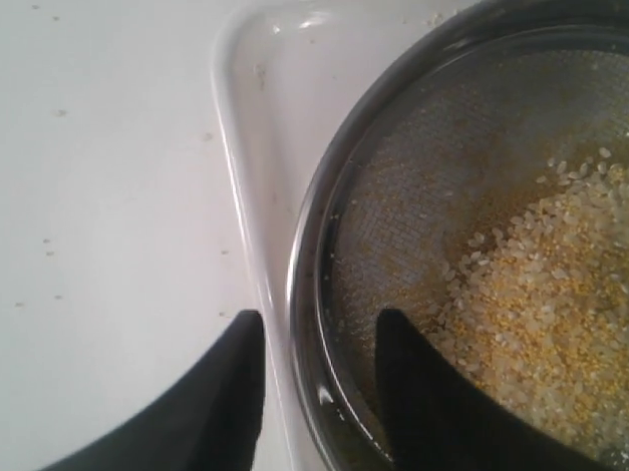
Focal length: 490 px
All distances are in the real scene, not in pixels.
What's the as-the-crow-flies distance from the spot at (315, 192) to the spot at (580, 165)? around 102 mm
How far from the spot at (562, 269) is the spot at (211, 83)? around 153 mm
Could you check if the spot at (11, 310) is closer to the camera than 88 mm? no
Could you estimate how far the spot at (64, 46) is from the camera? around 196 mm
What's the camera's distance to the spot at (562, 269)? around 187 mm
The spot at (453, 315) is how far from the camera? around 197 mm
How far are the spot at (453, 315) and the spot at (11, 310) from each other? around 178 mm
